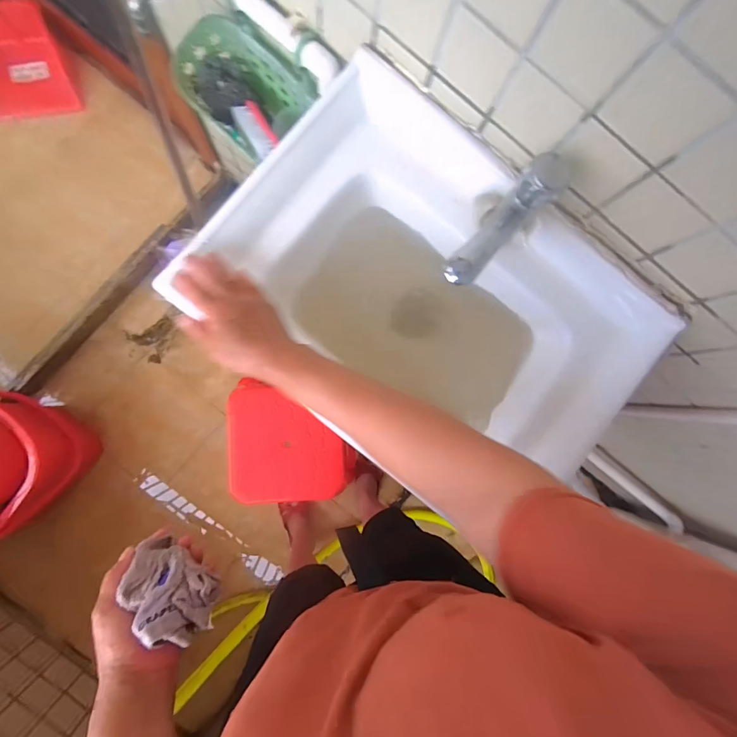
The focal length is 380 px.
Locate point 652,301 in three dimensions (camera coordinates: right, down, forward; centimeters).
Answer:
(32.9, -7.7, 44.2)

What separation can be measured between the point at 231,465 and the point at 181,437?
0.402 meters

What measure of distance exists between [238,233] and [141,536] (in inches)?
42.76

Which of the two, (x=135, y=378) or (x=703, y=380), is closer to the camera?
(x=703, y=380)

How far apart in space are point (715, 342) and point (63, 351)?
1.413 metres

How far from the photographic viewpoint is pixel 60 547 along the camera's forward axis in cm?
108.2

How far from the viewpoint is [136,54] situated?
542 millimetres

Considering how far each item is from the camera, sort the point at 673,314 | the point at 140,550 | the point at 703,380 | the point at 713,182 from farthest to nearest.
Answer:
the point at 703,380 > the point at 673,314 > the point at 140,550 > the point at 713,182

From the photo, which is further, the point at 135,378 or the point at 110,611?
the point at 135,378

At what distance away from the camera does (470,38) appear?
14.34 inches

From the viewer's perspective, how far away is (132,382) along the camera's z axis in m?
1.154

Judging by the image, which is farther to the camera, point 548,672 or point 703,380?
point 703,380

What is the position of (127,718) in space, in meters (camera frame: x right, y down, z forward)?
(-0.187, 0.272, 0.296)

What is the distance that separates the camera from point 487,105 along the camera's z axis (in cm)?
40.7

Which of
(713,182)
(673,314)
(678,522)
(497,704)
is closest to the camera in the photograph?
(497,704)

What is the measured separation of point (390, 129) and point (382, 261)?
0.170m

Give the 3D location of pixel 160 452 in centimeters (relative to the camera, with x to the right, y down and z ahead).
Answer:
(-63.4, 25.5, 116.3)

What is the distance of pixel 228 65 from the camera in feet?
1.910

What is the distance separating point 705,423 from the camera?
61.0 centimetres

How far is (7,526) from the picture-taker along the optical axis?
2.735 feet

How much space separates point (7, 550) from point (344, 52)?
1399 millimetres

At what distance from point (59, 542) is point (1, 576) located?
0.136 m

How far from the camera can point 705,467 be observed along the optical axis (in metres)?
0.719
